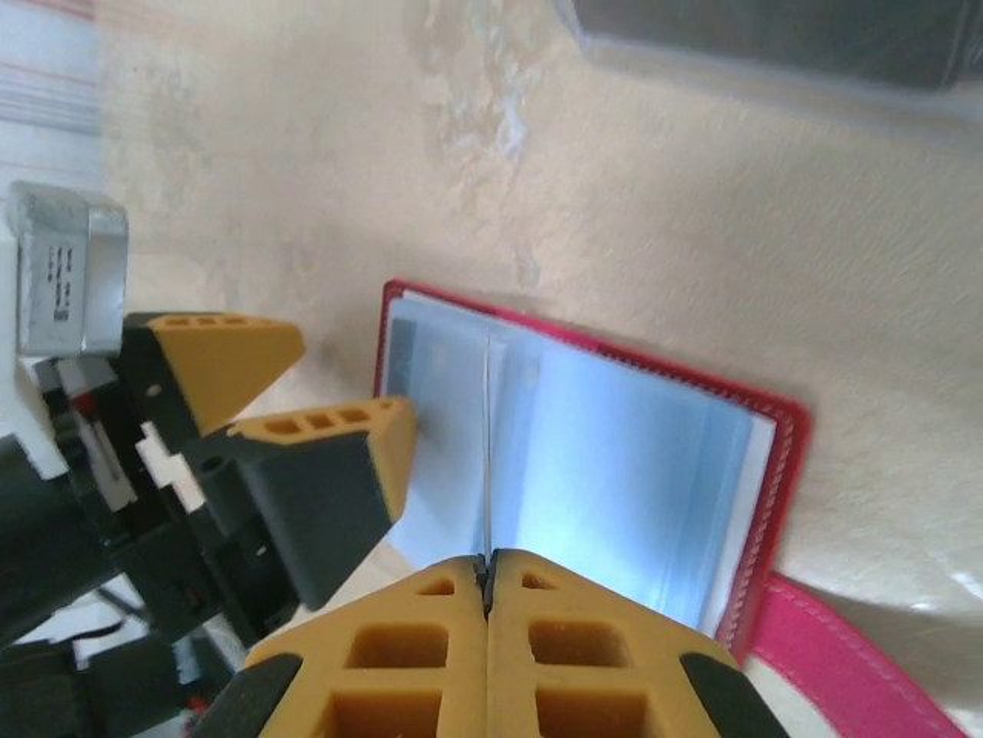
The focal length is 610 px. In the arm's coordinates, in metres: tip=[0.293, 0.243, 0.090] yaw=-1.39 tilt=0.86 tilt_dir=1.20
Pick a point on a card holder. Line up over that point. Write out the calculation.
Card holder: pixel (768, 446)
Going straight down, the gripper lands at: (716, 490)
Error right in the picture ≈ 0.012 m
Error up in the picture ≈ 0.012 m
Picture right, in the arm's axes = (cos(yaw), sin(yaw)) = (cos(-1.39), sin(-1.39)) = (0.180, -0.984)
Picture up, in the arm's axes = (-sin(yaw), cos(yaw)) = (0.984, 0.180)
Move = error right × picture right + error up × picture up = 0.012 × (0.180, -0.984) + 0.012 × (0.984, 0.180) = (0.014, -0.010) m
New position = tip + move = (0.293, 0.243) + (0.014, -0.010) = (0.307, 0.233) m
Distance to move = √(0.014² + (-0.010)²) = 0.017 m
Already lined up (within 0.02 m)? 0.017 < 0.02, so yes
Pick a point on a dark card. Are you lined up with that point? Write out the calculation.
Dark card: pixel (784, 39)
Going straight down, the gripper lands at: (716, 490)
Error right in the picture ≈ 0.015 m
Error up in the picture ≈ 0.101 m
Picture right, in the arm's axes = (cos(yaw), sin(yaw)) = (cos(-1.39), sin(-1.39)) = (0.180, -0.984)
Picture up, in the arm's axes = (-sin(yaw), cos(yaw)) = (0.984, 0.180)
Move = error right × picture right + error up × picture up = 0.015 × (0.180, -0.984) + 0.101 × (0.984, 0.180) = (0.102, 0.003) m
New position = tip + move = (0.293, 0.243) + (0.102, 0.003) = (0.395, 0.246) m
Distance to move = √(0.102² + 0.003²) = 0.102 m
Lined up (within 0.02 m)? 0.102 ≥ 0.02, so no
